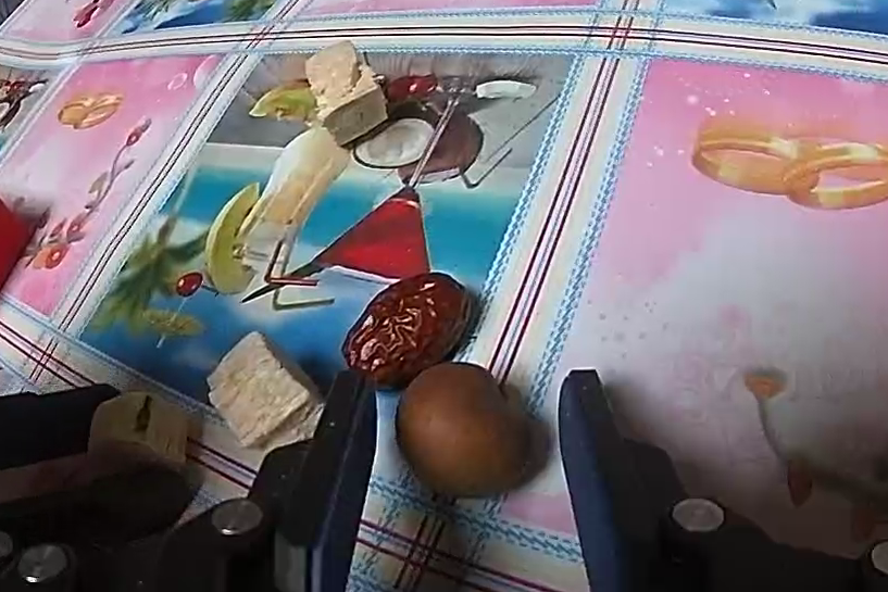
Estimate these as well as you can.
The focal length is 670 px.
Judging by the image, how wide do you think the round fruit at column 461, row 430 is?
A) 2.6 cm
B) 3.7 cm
A
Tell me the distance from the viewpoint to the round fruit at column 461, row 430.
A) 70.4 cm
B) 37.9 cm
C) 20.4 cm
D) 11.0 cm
D
